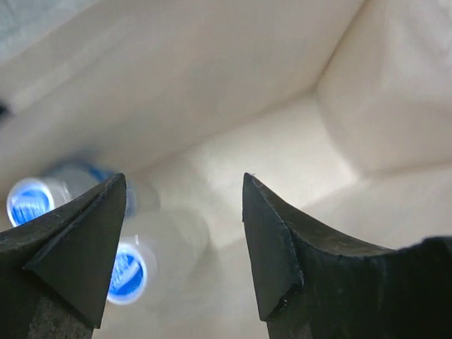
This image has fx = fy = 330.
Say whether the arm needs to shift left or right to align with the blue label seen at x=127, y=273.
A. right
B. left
B. left

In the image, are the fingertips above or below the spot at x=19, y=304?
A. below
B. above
B. above

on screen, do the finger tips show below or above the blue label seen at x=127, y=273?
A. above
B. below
A. above

